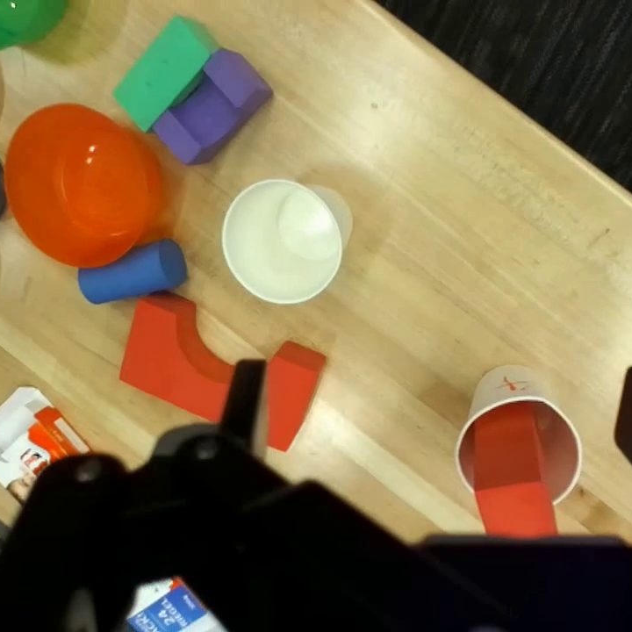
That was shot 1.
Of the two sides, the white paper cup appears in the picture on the right.
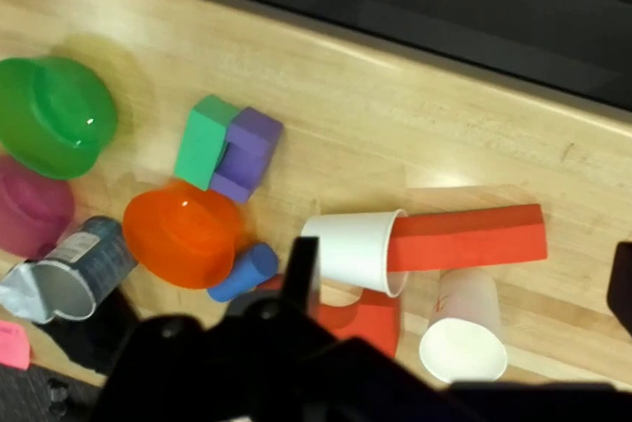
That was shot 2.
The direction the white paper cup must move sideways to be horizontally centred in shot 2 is left.
